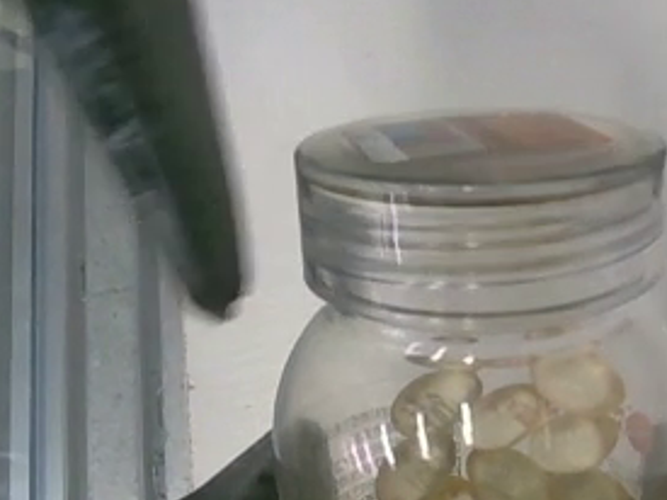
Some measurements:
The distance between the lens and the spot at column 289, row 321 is 36 centimeters.
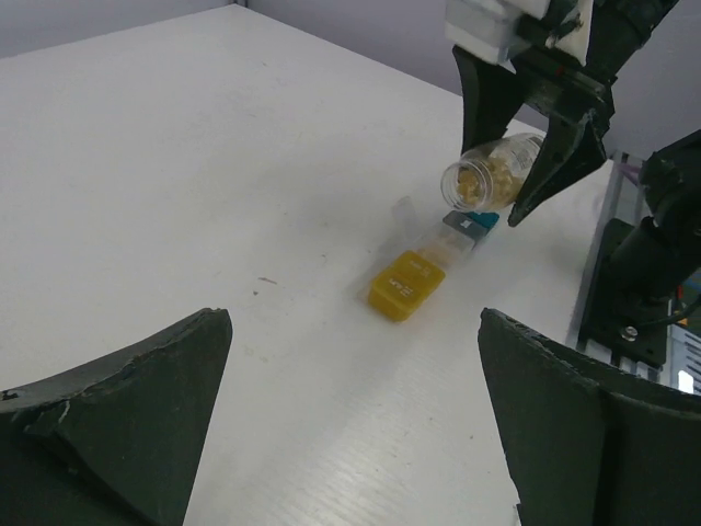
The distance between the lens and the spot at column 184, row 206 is 39 centimeters.
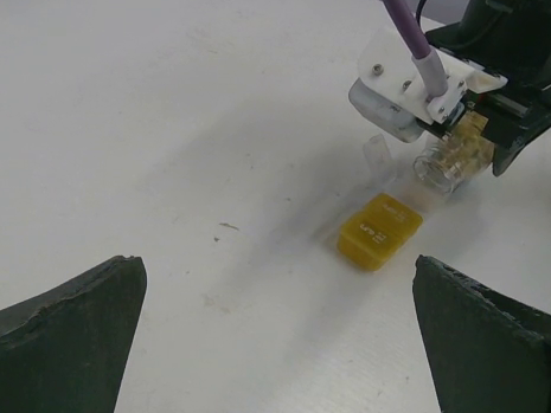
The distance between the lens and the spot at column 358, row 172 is 41 centimeters.
